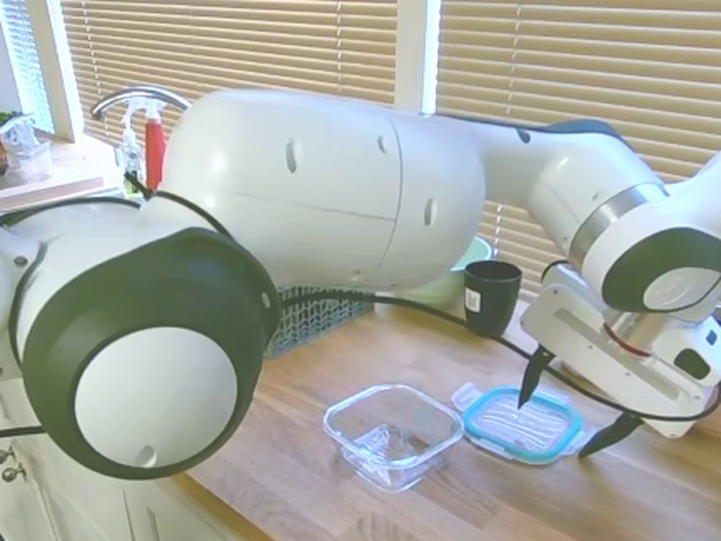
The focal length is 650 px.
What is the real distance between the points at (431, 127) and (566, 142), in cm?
20.9
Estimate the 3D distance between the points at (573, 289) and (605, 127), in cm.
15.9
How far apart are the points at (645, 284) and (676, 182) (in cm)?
8.4
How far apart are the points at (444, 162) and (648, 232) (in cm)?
19.7
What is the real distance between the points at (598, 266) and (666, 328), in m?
0.125
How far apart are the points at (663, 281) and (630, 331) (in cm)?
11.6
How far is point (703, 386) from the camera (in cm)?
58.6
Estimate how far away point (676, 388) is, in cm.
61.2
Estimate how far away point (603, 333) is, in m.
0.638
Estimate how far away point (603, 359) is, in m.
0.647
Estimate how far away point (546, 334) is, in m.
0.677
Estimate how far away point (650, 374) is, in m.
0.624
